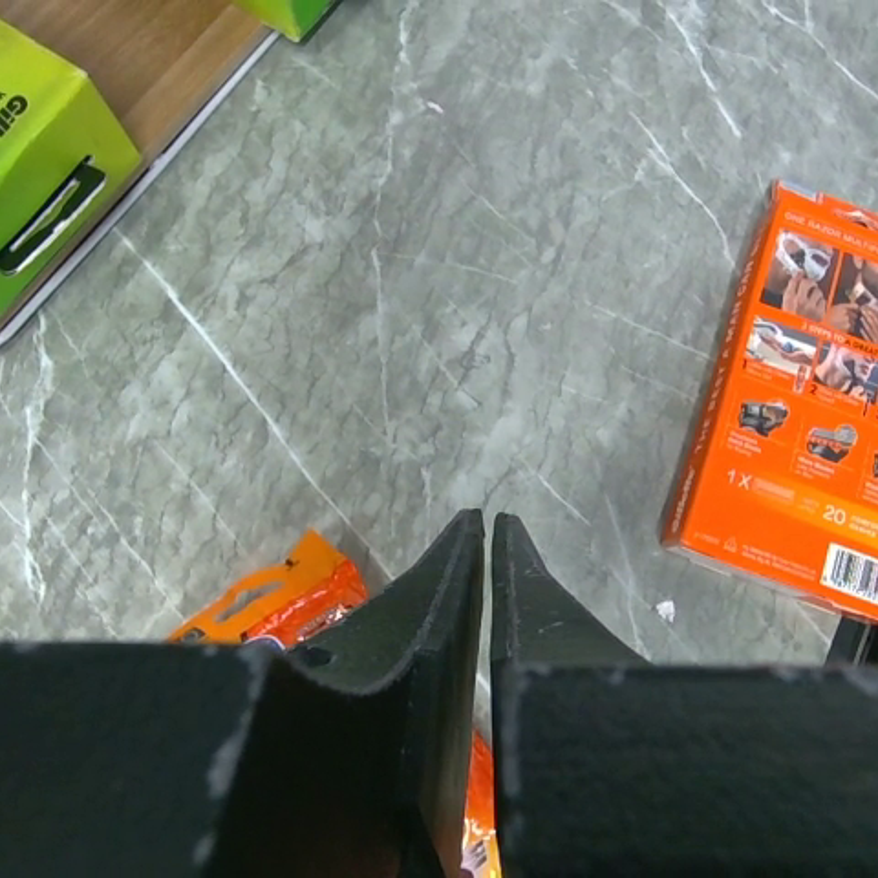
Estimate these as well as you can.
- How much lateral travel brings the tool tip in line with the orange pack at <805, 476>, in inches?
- 5.0 in right.
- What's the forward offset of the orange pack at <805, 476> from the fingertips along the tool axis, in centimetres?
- Roughly 10.2 cm.
